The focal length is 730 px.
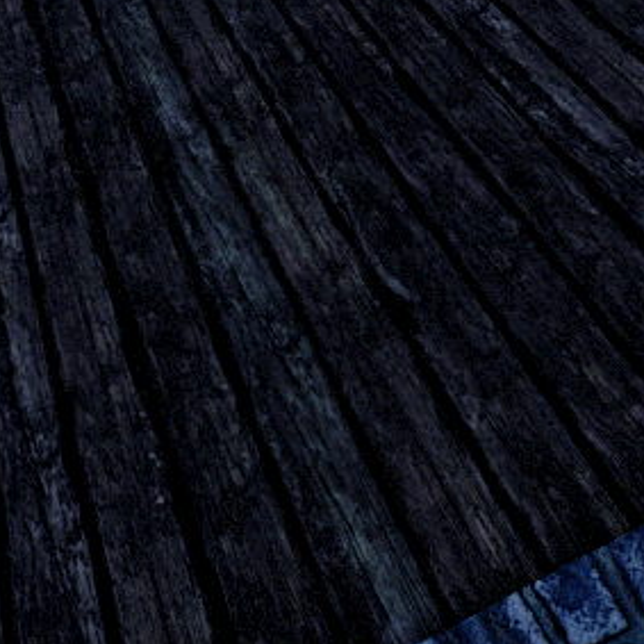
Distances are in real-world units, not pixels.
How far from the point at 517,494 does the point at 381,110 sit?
141 cm

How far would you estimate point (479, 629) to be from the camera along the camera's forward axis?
1.76m

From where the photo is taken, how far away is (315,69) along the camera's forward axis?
9.01 ft

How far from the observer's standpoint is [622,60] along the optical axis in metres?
2.51

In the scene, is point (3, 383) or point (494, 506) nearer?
point (494, 506)

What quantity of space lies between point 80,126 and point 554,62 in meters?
1.83

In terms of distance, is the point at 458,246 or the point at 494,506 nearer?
the point at 494,506

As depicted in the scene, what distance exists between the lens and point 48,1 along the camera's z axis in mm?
3273

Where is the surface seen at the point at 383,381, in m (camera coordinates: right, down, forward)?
(0.17, 0.15, 2.09)

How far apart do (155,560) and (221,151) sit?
142 centimetres

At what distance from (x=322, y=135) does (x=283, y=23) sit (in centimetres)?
68

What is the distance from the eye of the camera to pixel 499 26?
2.69 m

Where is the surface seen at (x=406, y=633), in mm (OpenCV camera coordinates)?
(194, 704, 1786)

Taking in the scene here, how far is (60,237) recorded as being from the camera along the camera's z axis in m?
2.54

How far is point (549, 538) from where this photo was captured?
71.9 inches

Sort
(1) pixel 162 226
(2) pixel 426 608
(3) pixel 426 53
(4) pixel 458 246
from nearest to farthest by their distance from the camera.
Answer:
1. (2) pixel 426 608
2. (4) pixel 458 246
3. (1) pixel 162 226
4. (3) pixel 426 53

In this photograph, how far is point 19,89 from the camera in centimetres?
298

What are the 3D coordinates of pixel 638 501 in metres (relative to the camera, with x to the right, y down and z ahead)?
(0.76, 0.42, 1.83)

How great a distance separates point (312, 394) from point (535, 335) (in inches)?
25.6

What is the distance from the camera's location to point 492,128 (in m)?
2.45

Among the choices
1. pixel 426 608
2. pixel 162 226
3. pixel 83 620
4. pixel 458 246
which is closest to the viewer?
pixel 426 608

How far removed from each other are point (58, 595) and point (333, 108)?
178 cm
